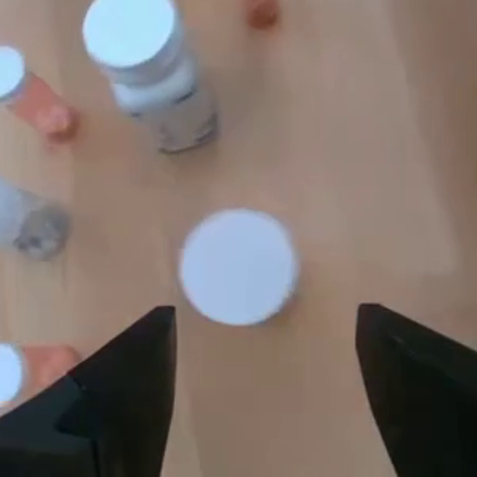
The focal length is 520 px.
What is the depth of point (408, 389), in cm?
8.4
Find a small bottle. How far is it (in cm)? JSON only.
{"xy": [8, 84], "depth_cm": 23.5}
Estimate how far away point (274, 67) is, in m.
0.280
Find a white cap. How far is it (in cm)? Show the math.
Location: (236, 260)
Edge pixels: (179, 267), (298, 267)
Size in pixels = 298 - 179 = 119 px
Real size ≈ 4.6 cm
Distance = focal length · real size / size in pixels = 520 · 4.6 / 119 = 20.1 cm
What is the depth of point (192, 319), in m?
0.262
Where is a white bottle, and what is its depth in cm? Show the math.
Location: (135, 38)
Edge pixels: (110, 82), (188, 50)
Size in pixels = √((188 - 110)² + (82 - 50)²) = 84 px
Real size ≈ 3.5 cm
Distance = focal length · real size / size in pixels = 520 · 3.5 / 84 = 21.7 cm
